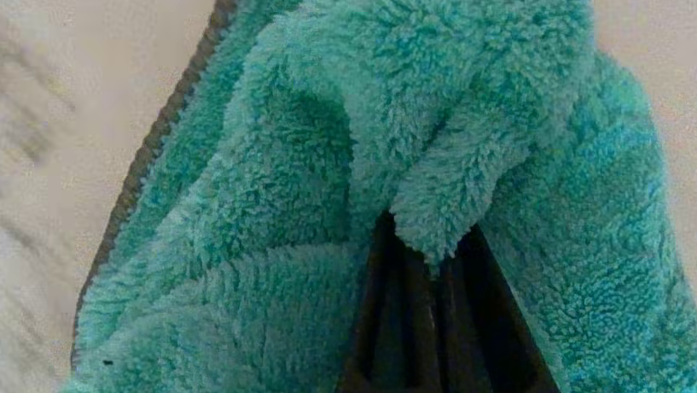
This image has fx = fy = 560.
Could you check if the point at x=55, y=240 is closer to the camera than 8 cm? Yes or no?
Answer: No.
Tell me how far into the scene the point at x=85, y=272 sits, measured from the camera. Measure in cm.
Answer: About 16.6 cm.
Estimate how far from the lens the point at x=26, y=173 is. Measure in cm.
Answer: About 17.1 cm.
